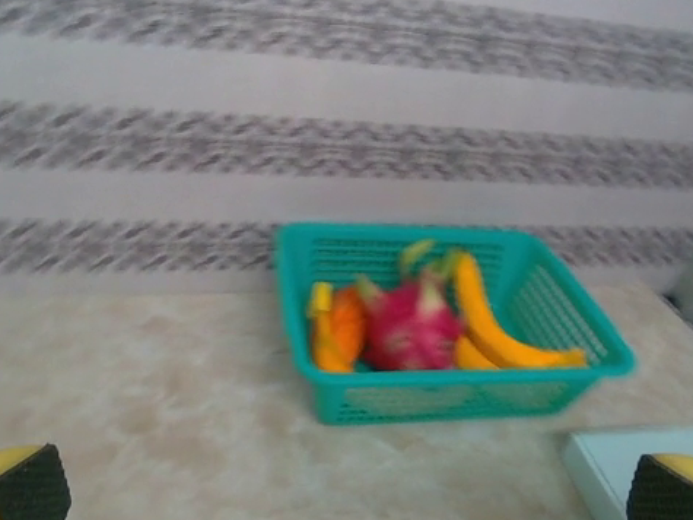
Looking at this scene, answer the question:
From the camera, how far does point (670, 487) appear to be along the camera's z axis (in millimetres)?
83

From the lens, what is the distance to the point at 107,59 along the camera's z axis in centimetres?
55.1

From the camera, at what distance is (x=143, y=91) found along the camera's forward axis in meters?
0.576

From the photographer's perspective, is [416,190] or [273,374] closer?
[273,374]

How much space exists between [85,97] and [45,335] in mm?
262

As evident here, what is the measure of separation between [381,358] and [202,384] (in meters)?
0.191

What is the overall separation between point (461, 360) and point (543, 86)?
332 mm

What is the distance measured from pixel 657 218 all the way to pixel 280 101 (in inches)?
22.81

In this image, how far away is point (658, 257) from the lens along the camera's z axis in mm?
883

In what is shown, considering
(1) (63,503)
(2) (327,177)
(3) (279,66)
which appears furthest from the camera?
(2) (327,177)

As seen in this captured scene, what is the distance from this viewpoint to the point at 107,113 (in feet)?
1.897

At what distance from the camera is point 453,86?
648 millimetres

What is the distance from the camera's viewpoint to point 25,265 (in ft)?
2.130

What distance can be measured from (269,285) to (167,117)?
25.0 centimetres

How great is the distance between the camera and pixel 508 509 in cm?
53.2

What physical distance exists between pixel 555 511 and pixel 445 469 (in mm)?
108

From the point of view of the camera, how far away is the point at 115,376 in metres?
0.594

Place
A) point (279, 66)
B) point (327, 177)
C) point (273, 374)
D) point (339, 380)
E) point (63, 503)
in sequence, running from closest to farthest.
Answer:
1. point (63, 503)
2. point (339, 380)
3. point (279, 66)
4. point (273, 374)
5. point (327, 177)

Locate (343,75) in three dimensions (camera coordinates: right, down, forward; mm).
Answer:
(-3, -196, 613)

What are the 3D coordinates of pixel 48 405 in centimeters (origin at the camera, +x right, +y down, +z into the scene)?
(-29.0, 14.2, 55.2)

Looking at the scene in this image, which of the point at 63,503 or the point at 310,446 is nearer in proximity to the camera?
the point at 63,503

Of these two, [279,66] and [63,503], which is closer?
[63,503]

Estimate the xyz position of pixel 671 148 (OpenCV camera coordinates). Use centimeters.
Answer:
(43.7, -15.0, 76.9)
